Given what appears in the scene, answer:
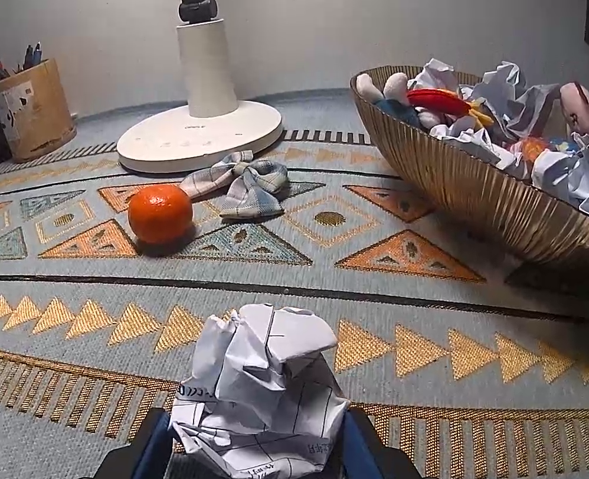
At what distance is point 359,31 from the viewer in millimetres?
351

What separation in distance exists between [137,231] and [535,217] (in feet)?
0.670

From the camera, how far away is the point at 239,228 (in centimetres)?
22.1

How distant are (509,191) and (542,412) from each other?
0.316 ft

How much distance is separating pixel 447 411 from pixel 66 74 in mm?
543

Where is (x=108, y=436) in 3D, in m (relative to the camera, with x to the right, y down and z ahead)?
(-0.074, 0.076, 0.115)

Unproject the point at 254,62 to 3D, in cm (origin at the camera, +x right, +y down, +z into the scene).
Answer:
(-3.9, -20.7, 38.5)

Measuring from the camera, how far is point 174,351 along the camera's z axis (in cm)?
14.9

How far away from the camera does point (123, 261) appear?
20.0cm

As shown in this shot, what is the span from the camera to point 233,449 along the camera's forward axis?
0.094 meters

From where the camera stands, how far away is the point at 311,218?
0.750 feet

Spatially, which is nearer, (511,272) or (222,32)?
(511,272)

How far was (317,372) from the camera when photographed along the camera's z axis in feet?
0.379

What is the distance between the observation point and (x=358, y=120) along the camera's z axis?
37.4cm

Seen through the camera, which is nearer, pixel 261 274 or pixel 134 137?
pixel 261 274

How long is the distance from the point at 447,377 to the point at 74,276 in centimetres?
21.0

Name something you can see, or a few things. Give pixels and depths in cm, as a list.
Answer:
- ribbed gold bowl (509, 205): 14.0 cm
- orange (160, 214): 19.4 cm
- white lamp (199, 137): 30.2 cm
- checked bow (243, 185): 24.5 cm

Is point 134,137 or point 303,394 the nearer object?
point 303,394
